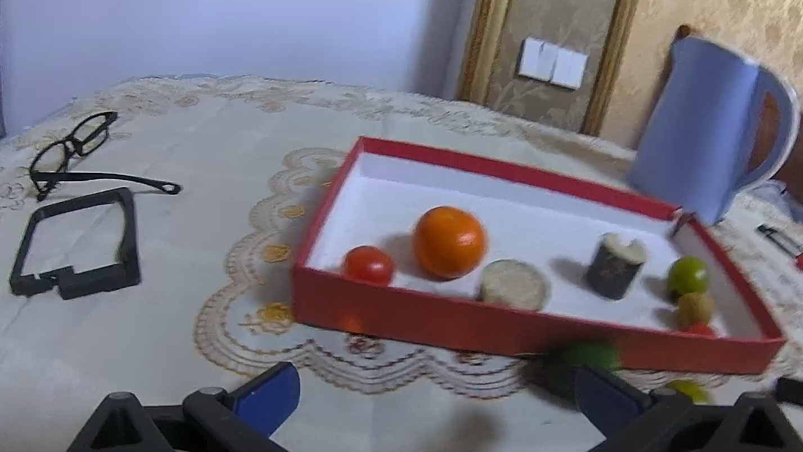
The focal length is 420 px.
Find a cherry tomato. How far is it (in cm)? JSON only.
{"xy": [369, 264], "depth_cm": 20.5}
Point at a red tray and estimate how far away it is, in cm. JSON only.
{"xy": [450, 322], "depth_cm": 18.6}
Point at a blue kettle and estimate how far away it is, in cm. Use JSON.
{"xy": [714, 134], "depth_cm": 41.2}
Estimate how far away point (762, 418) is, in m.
0.069
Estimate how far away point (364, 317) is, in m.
0.187
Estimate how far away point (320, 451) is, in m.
0.141
